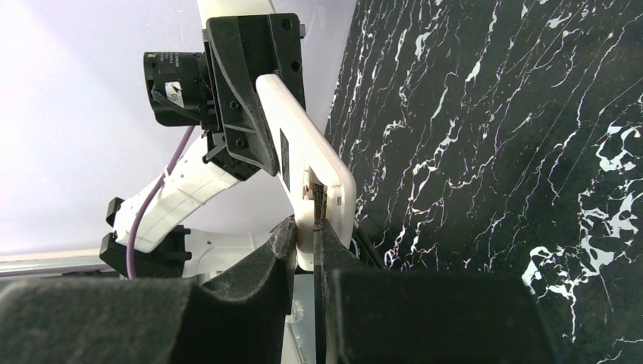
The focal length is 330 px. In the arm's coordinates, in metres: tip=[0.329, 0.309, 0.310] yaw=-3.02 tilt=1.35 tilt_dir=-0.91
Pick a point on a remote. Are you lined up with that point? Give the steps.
Remote: pixel (303, 136)
Spot straight below the gripper: (640, 220)
Offset right in the picture ≈ -0.004 m
Offset up in the picture ≈ 0.042 m
Picture right, in the arm's axes = (cos(yaw), sin(yaw)) = (cos(-3.02), sin(-3.02)) = (-0.993, -0.121)
Picture up, in the arm's axes = (-sin(yaw), cos(yaw)) = (0.121, -0.993)
Move = offset right × picture right + offset up × picture up = -0.004 × (-0.993, -0.121) + 0.042 × (0.121, -0.993) = (0.009, -0.041) m
Goal = tip + move = (0.329, 0.309) + (0.009, -0.041) = (0.338, 0.268) m
Length of the move = √(0.009² + (-0.041)²) = 0.042 m
Lined up (within 0.02 m)? 0.042 ≥ 0.02, so no
